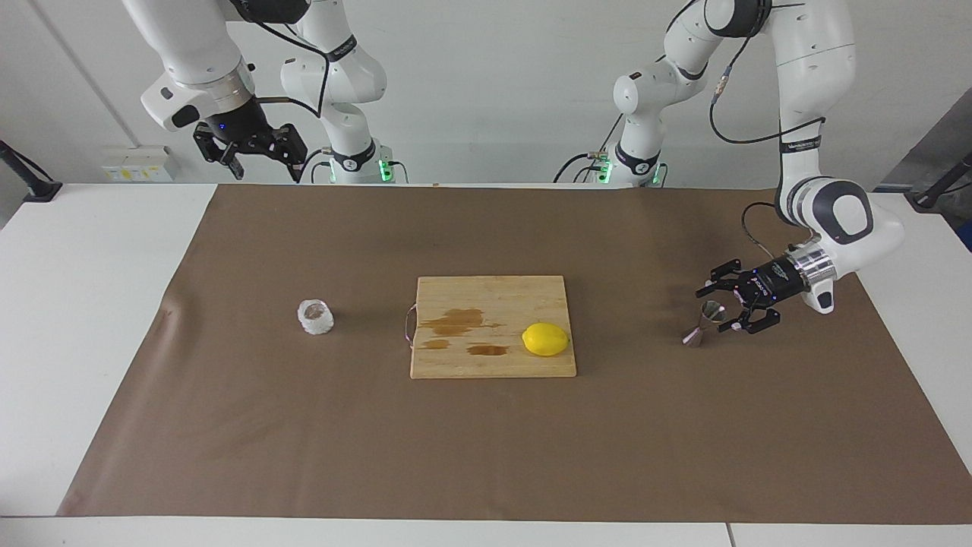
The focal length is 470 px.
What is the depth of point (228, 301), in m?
1.027
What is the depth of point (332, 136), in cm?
122.7
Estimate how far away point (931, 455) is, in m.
0.860
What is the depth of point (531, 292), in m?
1.033
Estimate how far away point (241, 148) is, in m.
0.689
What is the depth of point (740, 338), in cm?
99.0
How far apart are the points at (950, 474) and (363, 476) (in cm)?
105.5
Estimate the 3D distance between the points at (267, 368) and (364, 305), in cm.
22.9
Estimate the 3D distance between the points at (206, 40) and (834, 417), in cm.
118.4
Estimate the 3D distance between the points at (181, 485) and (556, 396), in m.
0.687
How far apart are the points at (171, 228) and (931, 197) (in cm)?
194.4
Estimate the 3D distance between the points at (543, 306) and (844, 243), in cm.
55.2
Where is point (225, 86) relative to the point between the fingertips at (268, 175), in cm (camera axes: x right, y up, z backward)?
3.8, 7.0, 19.2
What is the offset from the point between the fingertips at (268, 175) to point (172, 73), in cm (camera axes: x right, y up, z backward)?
-1.0, 7.4, 21.8
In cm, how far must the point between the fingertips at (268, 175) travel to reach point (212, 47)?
25.4
